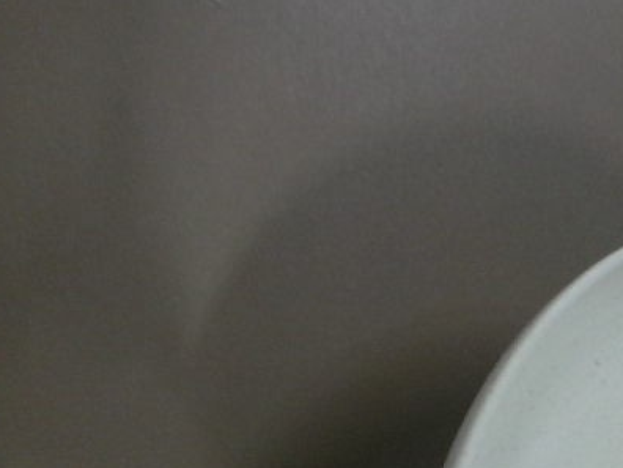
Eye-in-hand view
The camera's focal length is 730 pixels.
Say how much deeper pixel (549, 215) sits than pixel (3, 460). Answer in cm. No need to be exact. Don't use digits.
Six centimetres
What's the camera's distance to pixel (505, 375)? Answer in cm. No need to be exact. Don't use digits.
Sixteen centimetres
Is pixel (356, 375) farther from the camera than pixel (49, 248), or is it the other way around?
Pixel (356, 375)
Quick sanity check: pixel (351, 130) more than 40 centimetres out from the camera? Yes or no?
No
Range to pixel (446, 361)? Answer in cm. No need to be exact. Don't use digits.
Twenty-one centimetres
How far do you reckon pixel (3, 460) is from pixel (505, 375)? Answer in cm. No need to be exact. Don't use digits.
Eleven centimetres
